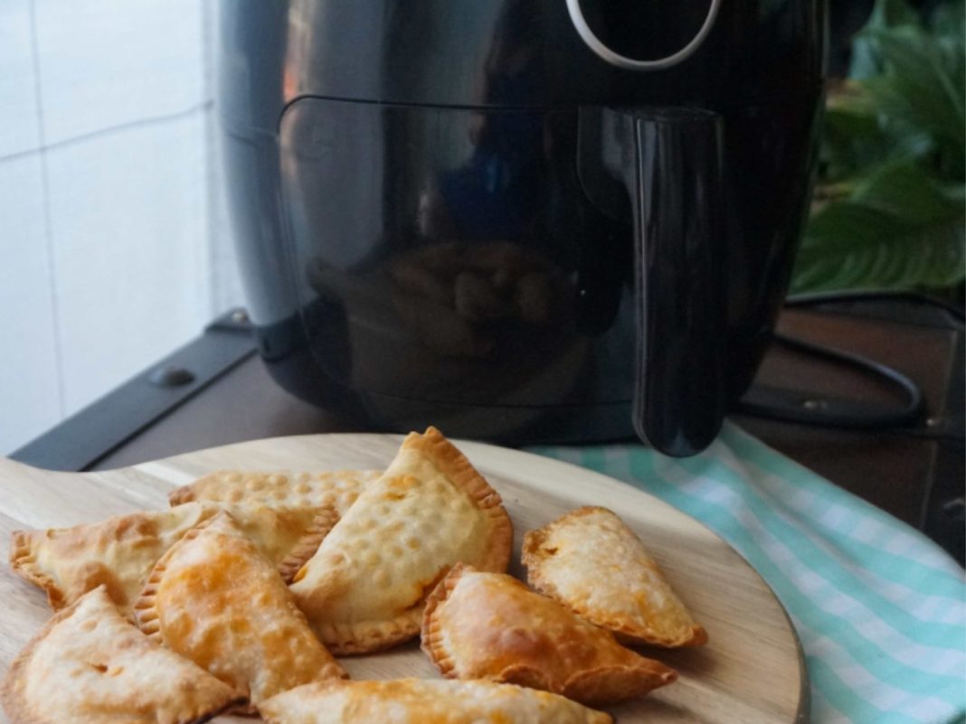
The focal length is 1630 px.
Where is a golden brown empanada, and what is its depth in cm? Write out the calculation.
Pixel: (146, 543)
Edge pixels: (13, 567), (337, 517)
Size in pixels = √((337 - 13)² + (567 - 517)²) = 328 px
Actual size ≈ 12.3 cm
Depth = focal length × actual size / size in pixels = 1630 × 12.3 / 328 = 61.1 cm
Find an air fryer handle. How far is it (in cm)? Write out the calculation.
Pixel: (678, 273)
Edge pixels: (672, 108), (684, 453)
Size in pixels = √((684 - 672)² + (453 - 108)²) = 345 px
Actual size ≈ 13.6 cm
Depth = focal length × actual size / size in pixels = 1630 × 13.6 / 345 = 64.3 cm
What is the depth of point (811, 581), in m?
0.68
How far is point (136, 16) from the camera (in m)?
0.96
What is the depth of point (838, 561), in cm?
69.0
